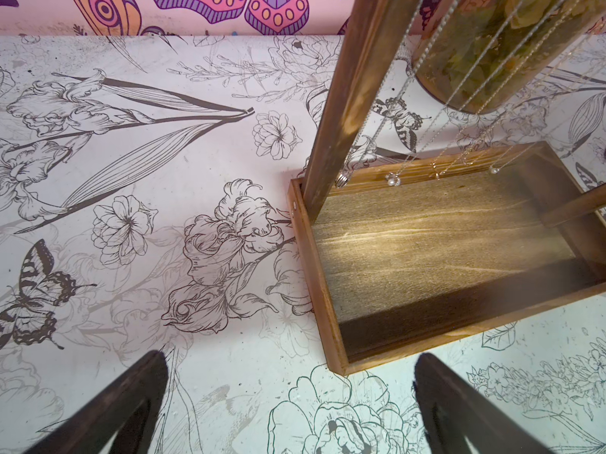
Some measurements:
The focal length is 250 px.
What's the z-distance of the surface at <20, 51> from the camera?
27.7 cm
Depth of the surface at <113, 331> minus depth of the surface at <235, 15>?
-15.7 cm
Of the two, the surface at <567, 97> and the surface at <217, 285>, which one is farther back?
The surface at <567, 97>
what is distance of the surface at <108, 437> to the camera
6.1 cm
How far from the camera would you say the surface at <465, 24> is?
28.9 cm
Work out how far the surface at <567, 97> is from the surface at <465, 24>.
25.5 cm
